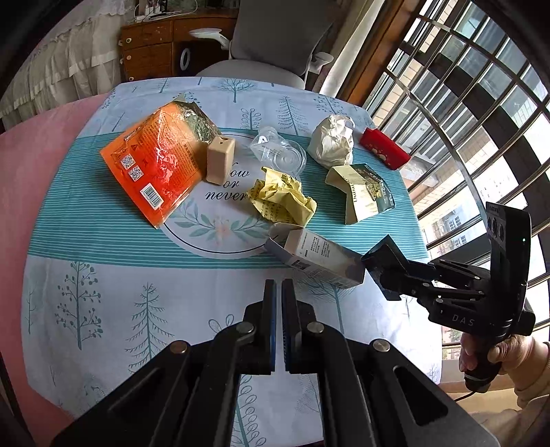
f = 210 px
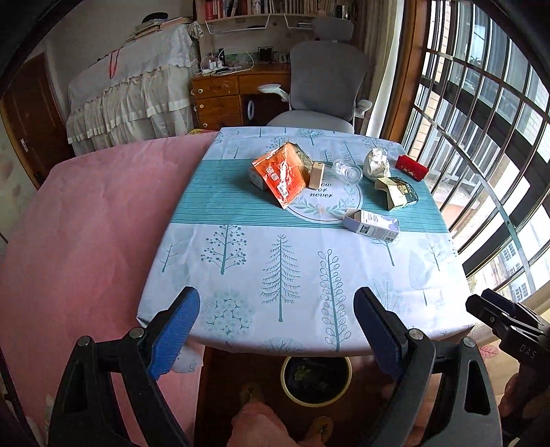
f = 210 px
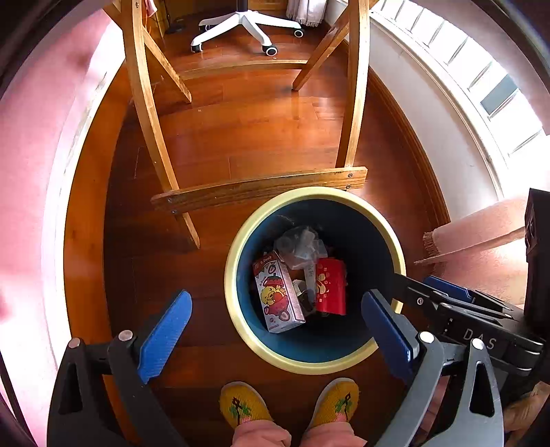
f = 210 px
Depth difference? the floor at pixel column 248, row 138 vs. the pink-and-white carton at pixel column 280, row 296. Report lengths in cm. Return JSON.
{"answer_cm": 25.0}
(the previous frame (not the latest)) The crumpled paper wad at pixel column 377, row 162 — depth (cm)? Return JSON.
{"answer_cm": 45.3}
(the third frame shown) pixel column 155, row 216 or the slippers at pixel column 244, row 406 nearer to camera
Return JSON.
{"answer": "slippers at pixel column 244, row 406"}
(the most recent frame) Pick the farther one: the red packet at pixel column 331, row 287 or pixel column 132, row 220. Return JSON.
{"answer": "pixel column 132, row 220"}
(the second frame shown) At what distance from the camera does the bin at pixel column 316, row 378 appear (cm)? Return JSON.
{"answer_cm": 69.9}
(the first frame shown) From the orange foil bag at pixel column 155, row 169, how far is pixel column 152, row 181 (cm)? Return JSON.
{"answer_cm": 1.4}
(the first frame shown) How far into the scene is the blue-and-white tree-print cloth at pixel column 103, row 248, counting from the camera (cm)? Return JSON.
{"answer_cm": 18.9}
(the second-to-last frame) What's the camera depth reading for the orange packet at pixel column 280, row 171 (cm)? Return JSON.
{"answer_cm": 41.8}
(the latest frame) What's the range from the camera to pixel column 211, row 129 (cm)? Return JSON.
{"answer_cm": 56.2}
